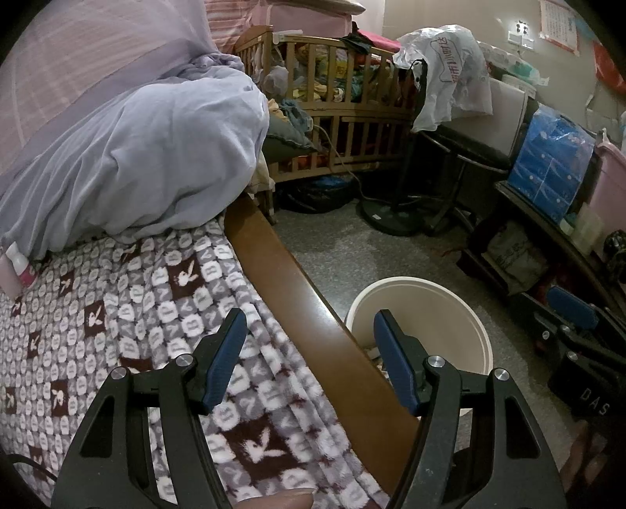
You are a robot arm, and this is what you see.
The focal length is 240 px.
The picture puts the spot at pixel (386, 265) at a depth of 956 mm.
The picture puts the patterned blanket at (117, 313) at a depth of 230 mm.
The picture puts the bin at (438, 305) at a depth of 413 mm.
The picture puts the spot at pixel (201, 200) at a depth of 313 mm.
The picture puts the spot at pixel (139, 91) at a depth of 248 mm.
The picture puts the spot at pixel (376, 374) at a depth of 210 mm.
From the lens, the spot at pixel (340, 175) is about 1120 mm away.
